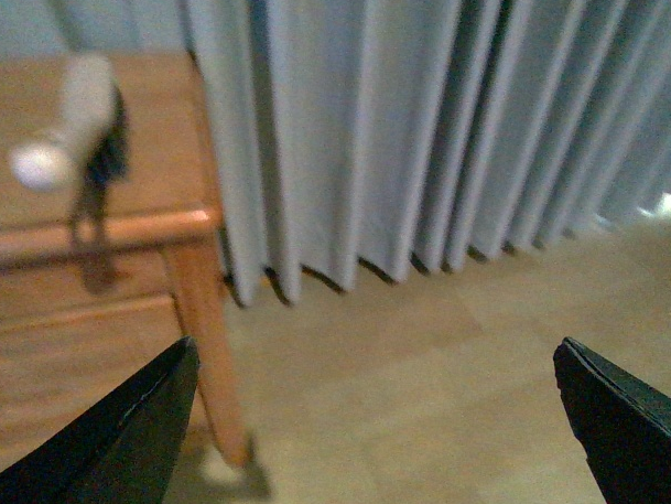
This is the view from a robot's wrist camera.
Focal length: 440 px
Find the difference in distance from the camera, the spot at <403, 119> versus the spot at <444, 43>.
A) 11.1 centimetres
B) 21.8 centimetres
A

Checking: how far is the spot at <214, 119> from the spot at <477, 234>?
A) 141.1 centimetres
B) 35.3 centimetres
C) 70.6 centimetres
C

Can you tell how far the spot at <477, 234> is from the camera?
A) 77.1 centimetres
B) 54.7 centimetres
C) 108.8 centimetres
C

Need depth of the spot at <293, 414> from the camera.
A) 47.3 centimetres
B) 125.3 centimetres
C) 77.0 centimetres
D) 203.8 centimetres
C

